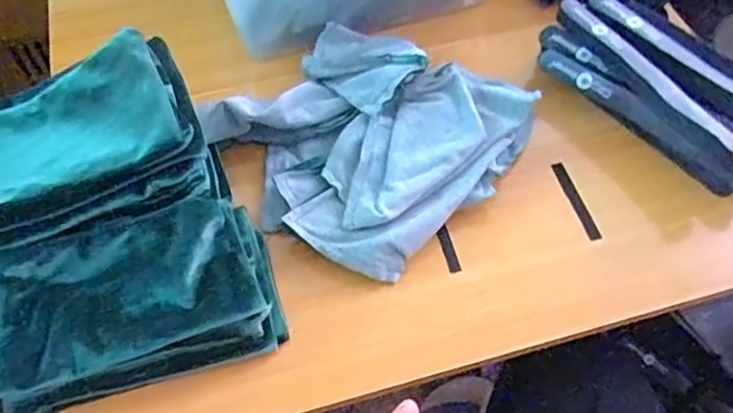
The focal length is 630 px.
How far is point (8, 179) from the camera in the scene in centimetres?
41.0

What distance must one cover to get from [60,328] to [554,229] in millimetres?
356

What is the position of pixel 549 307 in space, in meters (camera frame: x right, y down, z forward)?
(0.134, 0.074, 0.458)

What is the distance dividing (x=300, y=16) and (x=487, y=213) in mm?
248

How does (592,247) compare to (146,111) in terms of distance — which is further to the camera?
(592,247)

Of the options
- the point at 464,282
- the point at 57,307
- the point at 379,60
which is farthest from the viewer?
the point at 379,60

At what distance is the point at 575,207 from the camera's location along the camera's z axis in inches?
19.58

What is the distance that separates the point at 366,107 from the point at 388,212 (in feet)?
0.308

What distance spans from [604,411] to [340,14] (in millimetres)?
596

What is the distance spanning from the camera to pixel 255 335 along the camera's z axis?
418mm

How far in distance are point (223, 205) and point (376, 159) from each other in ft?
0.414

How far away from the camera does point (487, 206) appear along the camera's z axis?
1.655 feet

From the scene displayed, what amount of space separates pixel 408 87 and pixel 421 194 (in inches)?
3.75

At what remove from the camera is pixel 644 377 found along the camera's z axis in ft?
2.667

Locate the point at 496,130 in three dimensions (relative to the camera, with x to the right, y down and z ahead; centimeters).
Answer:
(10.5, -6.1, 50.6)

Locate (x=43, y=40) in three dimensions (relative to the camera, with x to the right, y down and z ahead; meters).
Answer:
(-0.311, -0.160, 0.605)

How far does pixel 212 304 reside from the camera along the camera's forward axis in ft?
1.337

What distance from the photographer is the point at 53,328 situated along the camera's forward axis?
395mm

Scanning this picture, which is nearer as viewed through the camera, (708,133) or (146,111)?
(146,111)

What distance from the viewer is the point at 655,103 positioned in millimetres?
493

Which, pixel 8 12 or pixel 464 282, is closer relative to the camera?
pixel 464 282

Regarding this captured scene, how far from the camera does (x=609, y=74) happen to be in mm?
518

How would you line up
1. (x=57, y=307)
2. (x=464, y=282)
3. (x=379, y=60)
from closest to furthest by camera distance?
1. (x=57, y=307)
2. (x=464, y=282)
3. (x=379, y=60)
